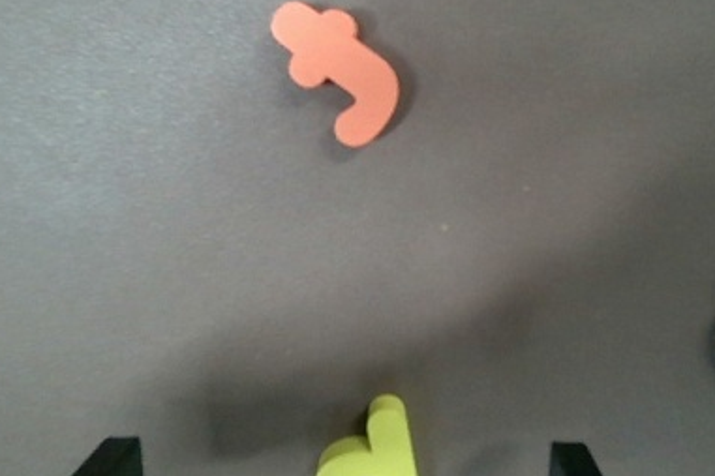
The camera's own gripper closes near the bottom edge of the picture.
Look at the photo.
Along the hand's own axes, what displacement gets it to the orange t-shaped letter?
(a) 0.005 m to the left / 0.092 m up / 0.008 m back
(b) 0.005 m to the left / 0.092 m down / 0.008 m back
a
